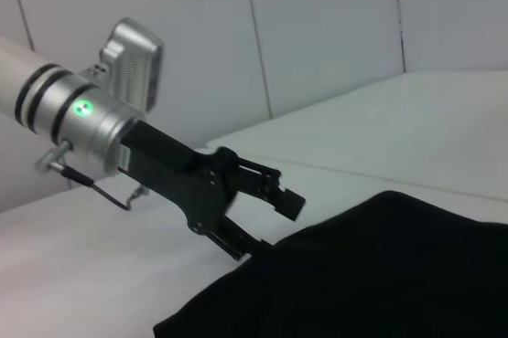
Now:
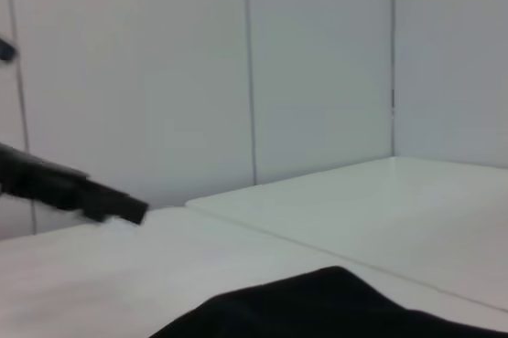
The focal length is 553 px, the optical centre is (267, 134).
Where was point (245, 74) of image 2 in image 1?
[247, 10]
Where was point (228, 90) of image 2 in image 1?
[232, 29]
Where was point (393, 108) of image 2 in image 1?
[399, 24]
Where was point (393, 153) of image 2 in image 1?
[404, 70]
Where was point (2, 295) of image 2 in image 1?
[50, 245]
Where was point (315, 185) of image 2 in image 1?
[329, 111]
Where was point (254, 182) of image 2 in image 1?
[270, 116]
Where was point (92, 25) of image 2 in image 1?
out of view
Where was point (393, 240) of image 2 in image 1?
[405, 152]
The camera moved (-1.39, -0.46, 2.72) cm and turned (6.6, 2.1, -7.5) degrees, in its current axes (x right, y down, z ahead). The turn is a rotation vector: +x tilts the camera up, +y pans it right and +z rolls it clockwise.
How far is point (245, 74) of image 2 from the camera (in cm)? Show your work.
Match in image 1: (247, 10)
Lens distortion: small
Corrected for the turn = (247, 10) rotated by (-6.6, -2.1, 7.5) degrees = (239, 72)
Disparity in x = 239 - 245 = -6 px, too small to triangulate
Depth by eye ≈ 106.6 cm
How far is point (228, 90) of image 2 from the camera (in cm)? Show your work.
Match in image 1: (232, 29)
Lens distortion: small
Corrected for the turn = (232, 29) rotated by (-6.6, -2.1, 7.5) degrees = (222, 89)
Disparity in x = 222 - 228 = -6 px, too small to triangulate
Depth by eye ≈ 104.7 cm
